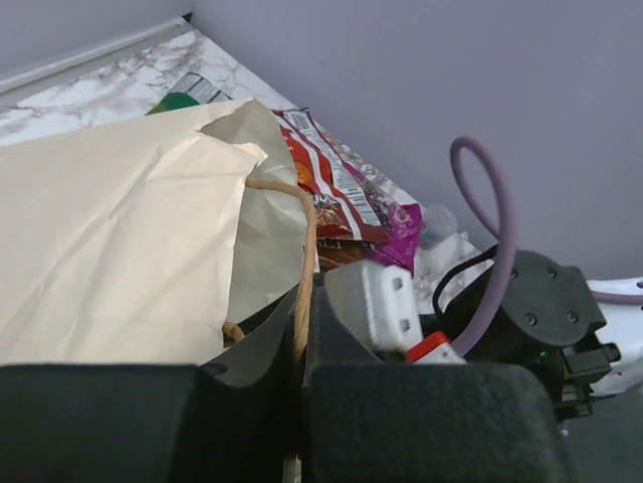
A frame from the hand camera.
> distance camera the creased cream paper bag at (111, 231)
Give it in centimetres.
15.2
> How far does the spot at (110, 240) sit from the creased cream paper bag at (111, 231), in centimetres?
0.4
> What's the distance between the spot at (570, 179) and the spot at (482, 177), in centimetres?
13.5
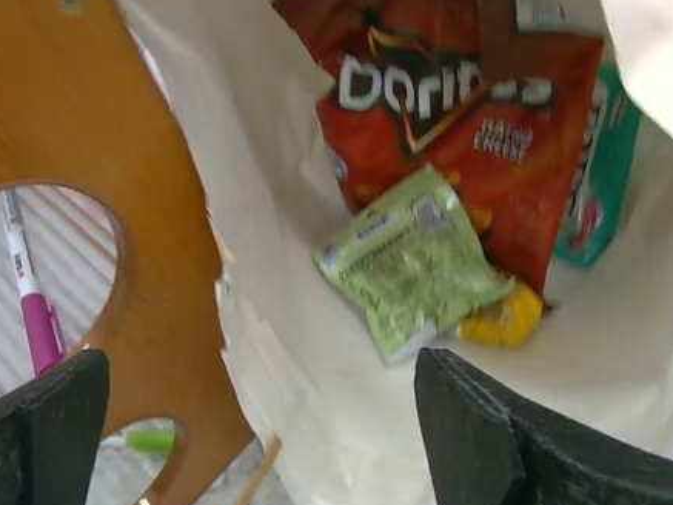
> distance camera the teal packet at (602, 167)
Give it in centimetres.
39.6
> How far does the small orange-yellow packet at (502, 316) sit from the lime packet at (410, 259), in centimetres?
5.9
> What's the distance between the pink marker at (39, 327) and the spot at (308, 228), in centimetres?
19.0
